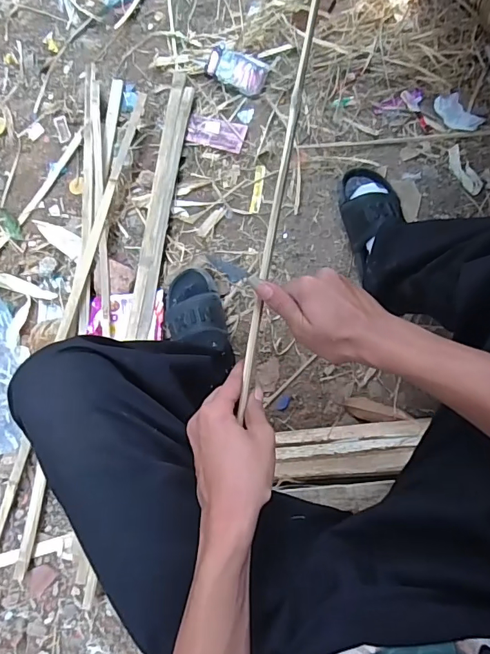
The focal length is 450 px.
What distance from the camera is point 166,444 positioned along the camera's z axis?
0.394m

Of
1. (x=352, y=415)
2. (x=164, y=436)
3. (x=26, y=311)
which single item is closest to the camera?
(x=164, y=436)

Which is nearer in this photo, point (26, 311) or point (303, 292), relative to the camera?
point (303, 292)

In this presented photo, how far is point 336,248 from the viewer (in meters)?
0.844

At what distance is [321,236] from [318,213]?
43 mm

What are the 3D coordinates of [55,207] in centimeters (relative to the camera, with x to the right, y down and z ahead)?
(-38.7, -24.4, 92.7)

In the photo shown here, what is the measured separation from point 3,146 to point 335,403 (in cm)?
84.9

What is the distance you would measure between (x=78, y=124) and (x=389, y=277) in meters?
0.695

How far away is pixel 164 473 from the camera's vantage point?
1.280ft

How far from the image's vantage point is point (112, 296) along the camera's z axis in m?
0.862

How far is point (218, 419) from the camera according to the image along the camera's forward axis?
37.1 cm

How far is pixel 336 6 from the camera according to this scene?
86.7 centimetres

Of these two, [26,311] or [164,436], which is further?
[26,311]

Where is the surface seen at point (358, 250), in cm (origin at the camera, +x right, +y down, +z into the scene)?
(20.0, -13.5, 80.3)

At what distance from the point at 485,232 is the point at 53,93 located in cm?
88.6

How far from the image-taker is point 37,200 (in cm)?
93.2

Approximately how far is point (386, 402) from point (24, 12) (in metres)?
1.078

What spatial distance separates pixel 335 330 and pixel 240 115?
634 mm

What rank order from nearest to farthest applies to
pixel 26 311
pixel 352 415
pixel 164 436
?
1. pixel 164 436
2. pixel 352 415
3. pixel 26 311

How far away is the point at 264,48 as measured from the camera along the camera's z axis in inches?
34.58

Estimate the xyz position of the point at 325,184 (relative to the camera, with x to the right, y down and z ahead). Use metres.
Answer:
(0.152, -0.268, 0.854)

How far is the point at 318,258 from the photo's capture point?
2.792 feet
